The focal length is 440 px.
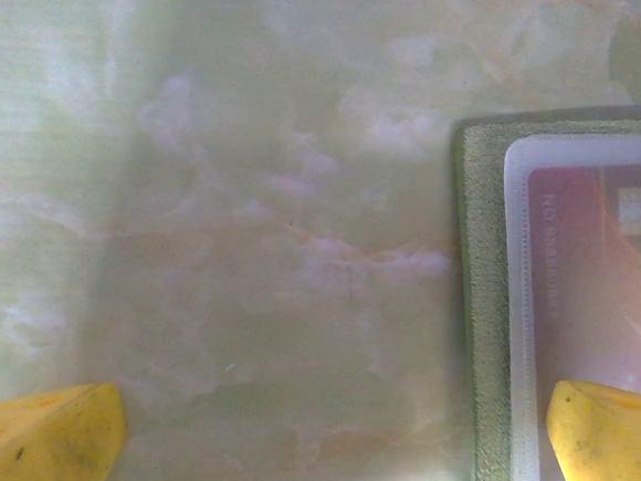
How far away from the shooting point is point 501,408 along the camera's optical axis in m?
0.106

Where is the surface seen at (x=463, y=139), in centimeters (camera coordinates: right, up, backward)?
(3.3, 2.4, -10.1)

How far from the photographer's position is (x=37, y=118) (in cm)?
8.8

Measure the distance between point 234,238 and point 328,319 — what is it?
0.028 meters

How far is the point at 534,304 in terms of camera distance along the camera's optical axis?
101 mm

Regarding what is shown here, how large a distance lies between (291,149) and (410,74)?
3.2cm

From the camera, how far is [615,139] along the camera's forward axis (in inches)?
3.95

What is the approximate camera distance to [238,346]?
0.097 meters

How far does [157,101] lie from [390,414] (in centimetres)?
8.8

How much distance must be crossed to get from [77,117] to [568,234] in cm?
11.0

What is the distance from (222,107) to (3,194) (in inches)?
1.87

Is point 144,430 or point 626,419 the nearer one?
point 626,419

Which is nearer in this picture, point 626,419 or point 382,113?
point 626,419

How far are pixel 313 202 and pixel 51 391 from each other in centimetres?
6.4

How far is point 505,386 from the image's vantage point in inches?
4.18

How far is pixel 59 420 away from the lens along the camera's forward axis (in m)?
0.077

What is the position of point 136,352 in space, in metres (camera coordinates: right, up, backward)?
(-0.040, -0.024, -0.094)

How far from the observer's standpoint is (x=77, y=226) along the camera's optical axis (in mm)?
90

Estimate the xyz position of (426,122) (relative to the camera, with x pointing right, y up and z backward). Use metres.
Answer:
(0.024, 0.027, -0.099)

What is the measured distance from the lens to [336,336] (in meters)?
0.100

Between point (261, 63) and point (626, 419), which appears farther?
point (261, 63)
